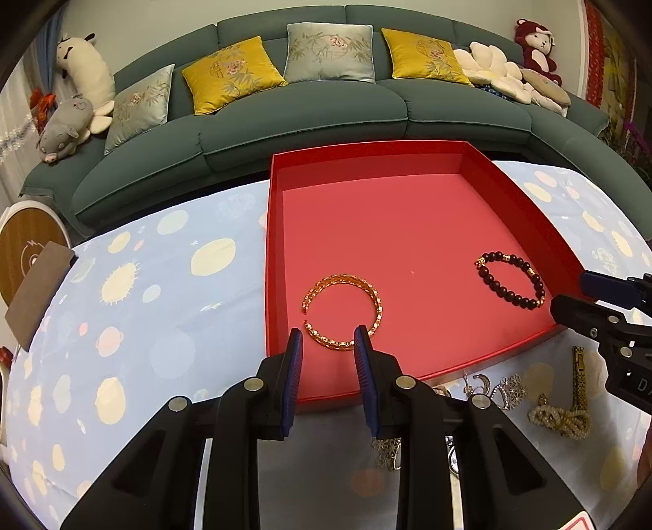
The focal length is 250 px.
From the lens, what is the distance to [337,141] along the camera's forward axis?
0.730 meters

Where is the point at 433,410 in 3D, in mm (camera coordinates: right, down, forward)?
(32, 40, 63)

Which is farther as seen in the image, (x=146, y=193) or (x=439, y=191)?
(x=146, y=193)

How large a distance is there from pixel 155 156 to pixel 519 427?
3.369 ft

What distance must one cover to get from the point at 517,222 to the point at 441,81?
1073 mm

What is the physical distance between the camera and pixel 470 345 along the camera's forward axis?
15.1cm

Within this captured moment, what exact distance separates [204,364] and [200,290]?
0.072m

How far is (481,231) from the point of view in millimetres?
219

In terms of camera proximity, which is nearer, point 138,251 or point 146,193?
point 138,251

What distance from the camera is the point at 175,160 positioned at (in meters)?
0.662

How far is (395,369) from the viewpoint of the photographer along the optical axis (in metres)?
0.088

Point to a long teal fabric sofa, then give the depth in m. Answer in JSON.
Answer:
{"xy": [301, 119], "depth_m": 0.670}

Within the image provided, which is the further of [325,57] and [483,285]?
[325,57]

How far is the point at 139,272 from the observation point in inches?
8.95

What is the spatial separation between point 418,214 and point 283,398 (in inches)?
8.74

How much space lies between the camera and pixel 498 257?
0.192 meters

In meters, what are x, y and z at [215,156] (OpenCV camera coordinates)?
(-0.362, -0.379, 0.695)

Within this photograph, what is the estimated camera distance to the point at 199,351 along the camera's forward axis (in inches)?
6.56
